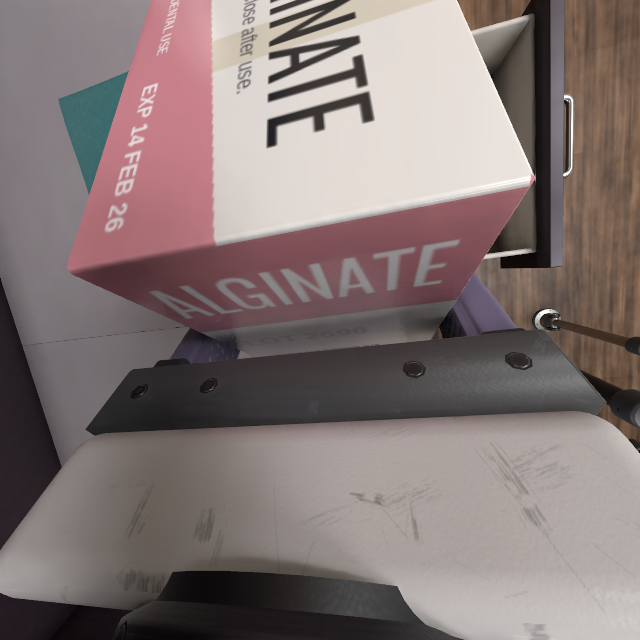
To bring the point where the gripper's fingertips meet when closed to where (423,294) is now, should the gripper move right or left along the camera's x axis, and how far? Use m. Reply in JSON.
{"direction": "right", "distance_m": 0.022}

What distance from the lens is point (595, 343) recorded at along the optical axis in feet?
3.576

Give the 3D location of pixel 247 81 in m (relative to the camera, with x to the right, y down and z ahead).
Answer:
(-0.017, -0.056, 0.063)

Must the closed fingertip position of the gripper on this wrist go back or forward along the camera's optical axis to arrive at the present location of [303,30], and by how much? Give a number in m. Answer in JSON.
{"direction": "back", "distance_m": 0.085}

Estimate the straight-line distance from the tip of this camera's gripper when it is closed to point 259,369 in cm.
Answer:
9.4

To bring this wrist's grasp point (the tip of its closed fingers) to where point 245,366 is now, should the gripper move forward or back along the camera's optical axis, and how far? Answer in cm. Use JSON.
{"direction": "back", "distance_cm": 7.9}

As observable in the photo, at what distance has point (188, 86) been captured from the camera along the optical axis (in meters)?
0.068

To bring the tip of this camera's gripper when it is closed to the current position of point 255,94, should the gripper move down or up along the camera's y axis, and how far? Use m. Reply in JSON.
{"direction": "up", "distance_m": 0.021}

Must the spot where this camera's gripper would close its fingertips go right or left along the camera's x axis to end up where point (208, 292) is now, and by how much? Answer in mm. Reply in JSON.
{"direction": "left", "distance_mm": 35}

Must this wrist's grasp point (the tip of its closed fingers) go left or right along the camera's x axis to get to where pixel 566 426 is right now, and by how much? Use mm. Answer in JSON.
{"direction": "right", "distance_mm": 33}

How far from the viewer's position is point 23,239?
1.114 feet

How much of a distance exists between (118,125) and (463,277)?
0.097 metres

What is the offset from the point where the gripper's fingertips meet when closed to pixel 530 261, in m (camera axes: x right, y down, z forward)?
(0.351, -0.069, 0.302)

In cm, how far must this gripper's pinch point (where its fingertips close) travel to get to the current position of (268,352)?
6.0

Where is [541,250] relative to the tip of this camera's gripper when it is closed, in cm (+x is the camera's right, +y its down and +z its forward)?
(34.4, -8.0, 27.2)

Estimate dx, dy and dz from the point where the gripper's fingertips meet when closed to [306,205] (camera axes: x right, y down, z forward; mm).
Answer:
(-9, 10, -103)

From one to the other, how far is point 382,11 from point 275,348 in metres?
0.109

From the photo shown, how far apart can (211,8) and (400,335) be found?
4.90 inches

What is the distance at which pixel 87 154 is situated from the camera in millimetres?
301

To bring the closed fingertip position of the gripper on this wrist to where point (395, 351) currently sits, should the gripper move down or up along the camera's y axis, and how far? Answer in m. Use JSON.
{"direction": "down", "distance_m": 0.037}
